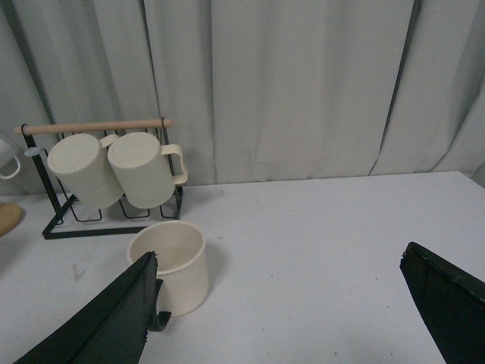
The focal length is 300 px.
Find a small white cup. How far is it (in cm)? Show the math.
Pixel: (137, 158)
Edges: (134, 133), (166, 200)
Size in pixels = sqrt((166 - 134)^2 + (200 - 133)^2) = 74 px
Physical size ≈ 11.4 cm
Depth = focal length * physical size / size in pixels = 300 * 11.4 / 74 = 46.2 cm
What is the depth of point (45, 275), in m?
0.440
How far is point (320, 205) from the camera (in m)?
0.576
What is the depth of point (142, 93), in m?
0.508
